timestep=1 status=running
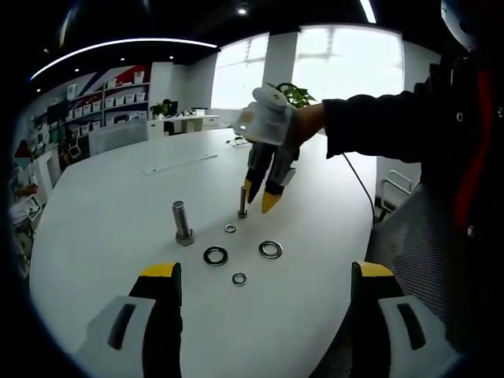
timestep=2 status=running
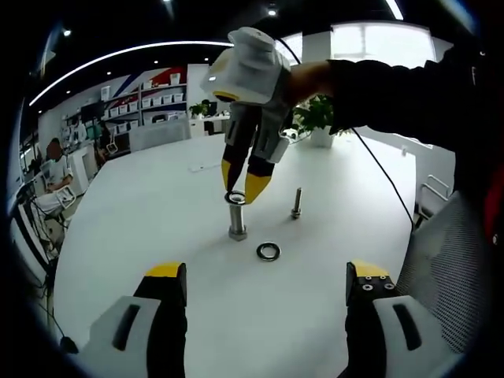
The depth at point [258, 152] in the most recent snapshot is 19cm.
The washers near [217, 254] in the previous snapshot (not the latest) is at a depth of 22cm.
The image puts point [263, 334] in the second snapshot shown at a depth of 13cm.
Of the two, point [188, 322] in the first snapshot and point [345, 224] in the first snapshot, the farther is point [345, 224] in the first snapshot.
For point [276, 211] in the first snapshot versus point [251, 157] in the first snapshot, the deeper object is point [276, 211] in the first snapshot.
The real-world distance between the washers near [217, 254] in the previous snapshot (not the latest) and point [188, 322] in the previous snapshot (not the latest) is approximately 11cm.
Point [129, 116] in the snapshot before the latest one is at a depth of 269cm.
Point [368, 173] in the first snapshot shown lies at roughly 71cm from the camera.
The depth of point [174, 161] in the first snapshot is 54cm.
